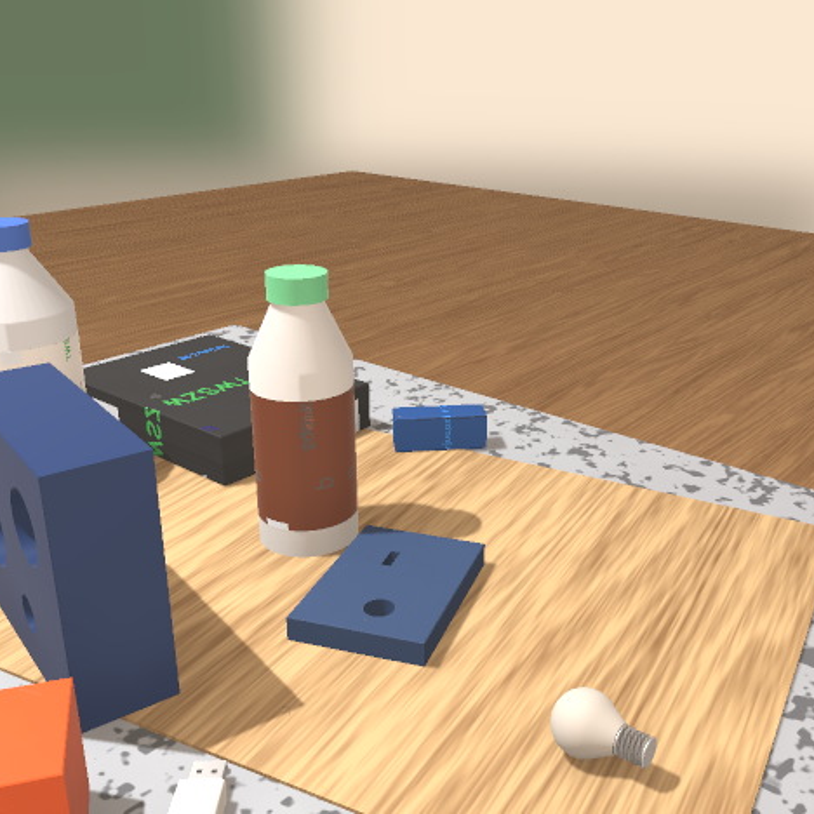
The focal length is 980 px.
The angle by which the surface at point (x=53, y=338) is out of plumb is 1 degree.
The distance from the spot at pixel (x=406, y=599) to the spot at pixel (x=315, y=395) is 4 inches.
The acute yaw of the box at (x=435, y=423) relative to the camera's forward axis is 85 degrees.
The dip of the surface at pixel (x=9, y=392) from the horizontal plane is 0 degrees.
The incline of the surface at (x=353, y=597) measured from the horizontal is 0 degrees.
